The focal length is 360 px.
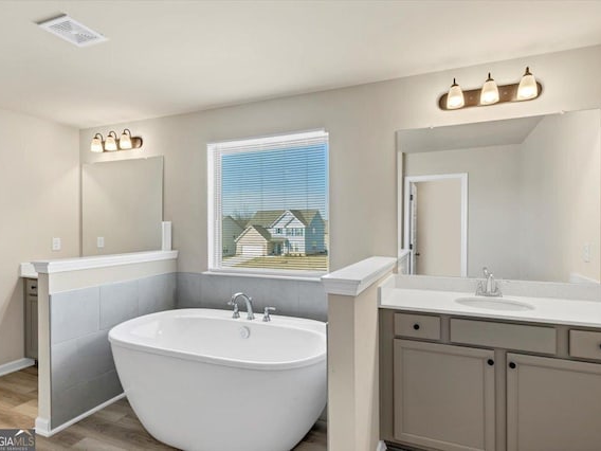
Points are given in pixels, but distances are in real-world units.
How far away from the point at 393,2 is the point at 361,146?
108 centimetres

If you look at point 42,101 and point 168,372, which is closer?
point 168,372

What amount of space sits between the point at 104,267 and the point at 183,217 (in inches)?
32.3

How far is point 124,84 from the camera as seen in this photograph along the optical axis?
271cm

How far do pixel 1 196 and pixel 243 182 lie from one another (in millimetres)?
2162

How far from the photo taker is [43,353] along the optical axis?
96.7 inches

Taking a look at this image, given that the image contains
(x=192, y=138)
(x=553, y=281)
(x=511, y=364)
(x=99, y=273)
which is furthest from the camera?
(x=192, y=138)

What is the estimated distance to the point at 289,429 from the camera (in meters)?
2.05

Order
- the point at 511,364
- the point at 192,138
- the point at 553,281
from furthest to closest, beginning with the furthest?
the point at 192,138 > the point at 553,281 > the point at 511,364

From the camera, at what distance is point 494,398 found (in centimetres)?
189

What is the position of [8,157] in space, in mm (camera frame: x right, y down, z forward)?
(-2633, -617, 3341)

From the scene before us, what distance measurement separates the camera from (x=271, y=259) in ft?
10.4

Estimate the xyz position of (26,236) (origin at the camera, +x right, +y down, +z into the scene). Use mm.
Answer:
(-2587, 105, 3495)

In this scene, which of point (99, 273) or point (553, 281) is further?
point (99, 273)

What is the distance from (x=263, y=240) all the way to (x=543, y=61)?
2363 mm

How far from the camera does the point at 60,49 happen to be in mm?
2187

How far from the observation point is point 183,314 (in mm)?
3019

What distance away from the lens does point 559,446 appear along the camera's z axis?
5.84 ft

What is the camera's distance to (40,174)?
3593mm

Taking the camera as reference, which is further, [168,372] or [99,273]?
[99,273]

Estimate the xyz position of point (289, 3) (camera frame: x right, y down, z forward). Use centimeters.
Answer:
(-5, -106, 173)

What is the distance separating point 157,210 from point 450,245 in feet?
8.60

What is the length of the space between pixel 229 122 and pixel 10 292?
2.54 metres
